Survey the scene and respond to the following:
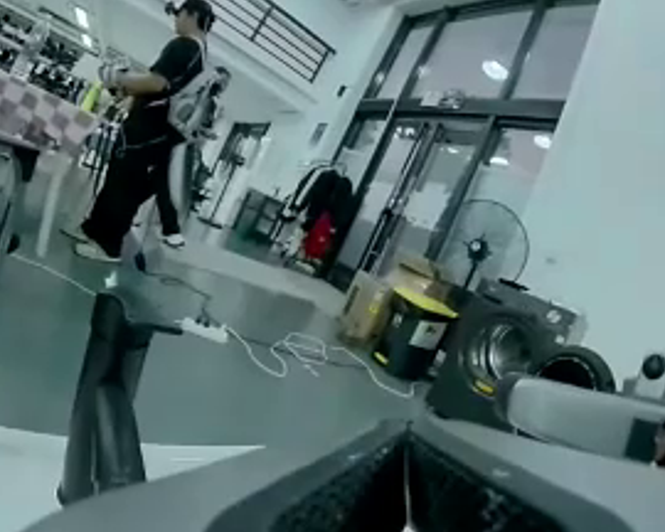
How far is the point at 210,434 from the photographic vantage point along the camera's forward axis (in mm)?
1290

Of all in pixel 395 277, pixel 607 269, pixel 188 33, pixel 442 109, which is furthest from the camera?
pixel 442 109

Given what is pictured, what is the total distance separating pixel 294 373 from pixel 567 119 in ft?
9.790

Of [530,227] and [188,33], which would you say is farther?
[530,227]

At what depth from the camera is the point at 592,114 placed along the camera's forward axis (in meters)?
2.509

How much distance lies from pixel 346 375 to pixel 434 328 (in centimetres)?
71.7

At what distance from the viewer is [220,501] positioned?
0.073 meters

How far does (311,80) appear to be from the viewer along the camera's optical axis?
602.0 cm

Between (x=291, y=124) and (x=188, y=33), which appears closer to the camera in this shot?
(x=188, y=33)

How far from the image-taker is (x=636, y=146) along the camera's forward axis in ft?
7.186

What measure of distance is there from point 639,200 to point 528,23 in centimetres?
295.2

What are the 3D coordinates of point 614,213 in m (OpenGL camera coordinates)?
(2.092, 0.374, -2.269)

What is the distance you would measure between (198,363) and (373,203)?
3578 millimetres

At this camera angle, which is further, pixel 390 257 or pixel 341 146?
pixel 341 146

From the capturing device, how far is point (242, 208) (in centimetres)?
588.5

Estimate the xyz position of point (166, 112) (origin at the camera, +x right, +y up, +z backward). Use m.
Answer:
(-0.983, 0.865, -2.014)

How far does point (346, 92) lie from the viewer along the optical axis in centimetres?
543.5

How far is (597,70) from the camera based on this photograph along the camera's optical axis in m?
2.521

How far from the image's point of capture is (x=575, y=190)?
2535mm

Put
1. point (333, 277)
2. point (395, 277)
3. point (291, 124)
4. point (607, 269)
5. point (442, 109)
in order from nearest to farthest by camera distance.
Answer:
point (607, 269) < point (395, 277) < point (442, 109) < point (333, 277) < point (291, 124)

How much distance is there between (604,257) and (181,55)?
311.1 centimetres

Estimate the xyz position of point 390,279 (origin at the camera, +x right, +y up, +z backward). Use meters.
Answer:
(0.525, -0.129, -3.388)

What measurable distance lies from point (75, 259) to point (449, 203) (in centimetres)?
338.0
